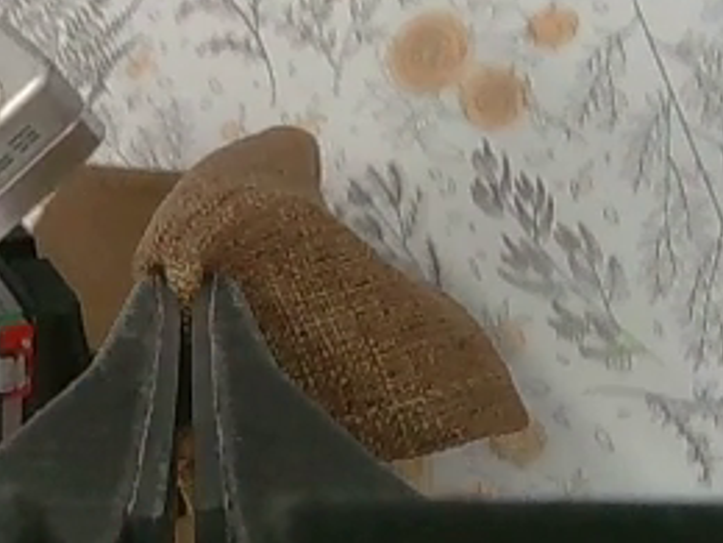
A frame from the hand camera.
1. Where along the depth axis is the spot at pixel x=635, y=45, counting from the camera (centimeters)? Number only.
45.4
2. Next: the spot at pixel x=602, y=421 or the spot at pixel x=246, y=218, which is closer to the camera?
spot at pixel x=246, y=218
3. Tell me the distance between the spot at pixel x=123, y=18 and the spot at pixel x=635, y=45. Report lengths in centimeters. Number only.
27.4
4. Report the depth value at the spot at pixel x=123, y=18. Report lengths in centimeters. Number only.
58.0
